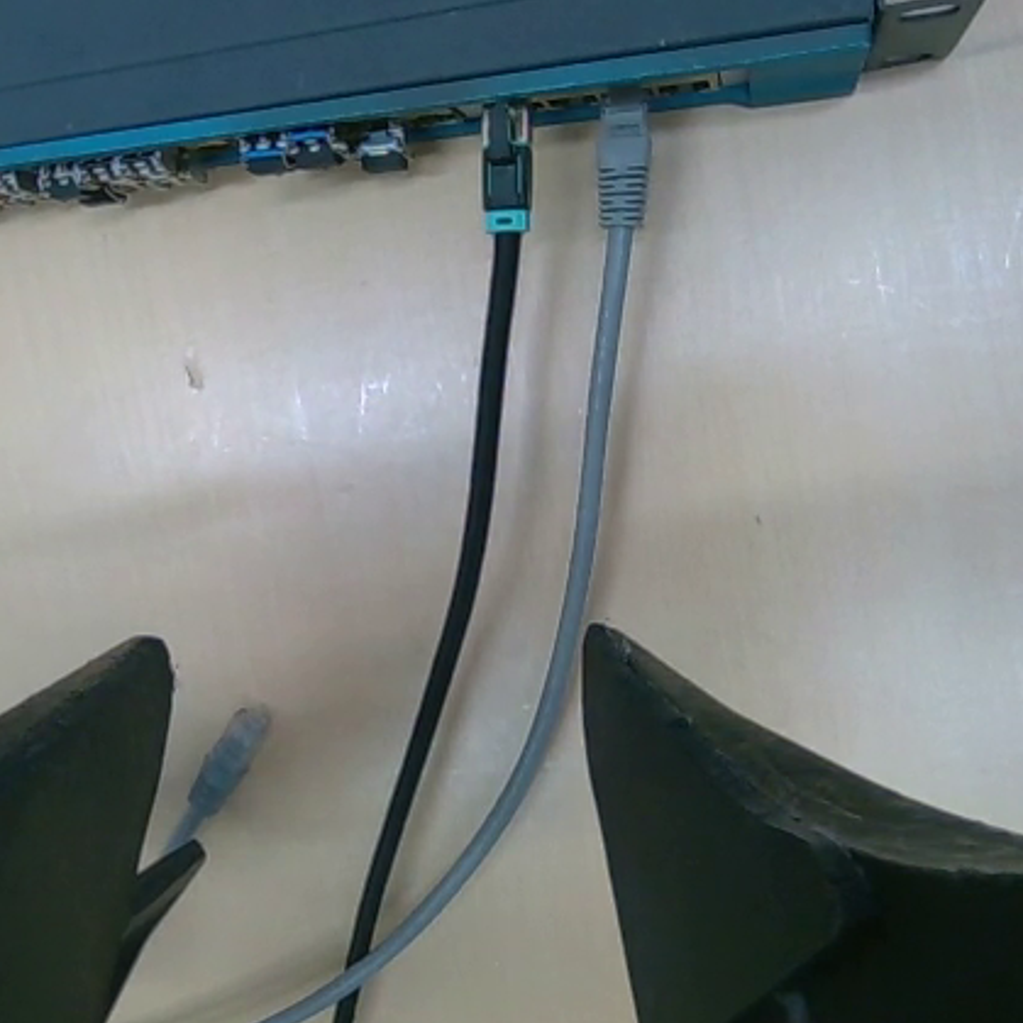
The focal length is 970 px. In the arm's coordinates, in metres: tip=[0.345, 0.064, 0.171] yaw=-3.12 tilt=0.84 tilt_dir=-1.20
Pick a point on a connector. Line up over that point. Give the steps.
Connector: pixel (509, 125)
Where the gripper would land: (564, 549)
Gap right in the image: about -0.008 m
Gap up in the image: about 0.109 m
Image right, in the arm's axes = (cos(yaw), sin(yaw)) = (cos(-3.12), sin(-3.12)) = (-1.000, -0.022)
Image up, in the arm's axes = (-sin(yaw), cos(yaw)) = (0.022, -1.000)
Move = gap right * image right + gap up * image up = -0.008 * (-1.000, -0.022) + 0.109 * (0.022, -1.000) = (0.010, -0.109) m
Target = tip + move = (0.345, 0.064) + (0.010, -0.109) = (0.355, -0.045) m
Length of the move = sqrt(0.010^2 + (-0.109)^2) = 0.109 m
Already lined up (within 0.02 m)? 0.109 >= 0.02, so no
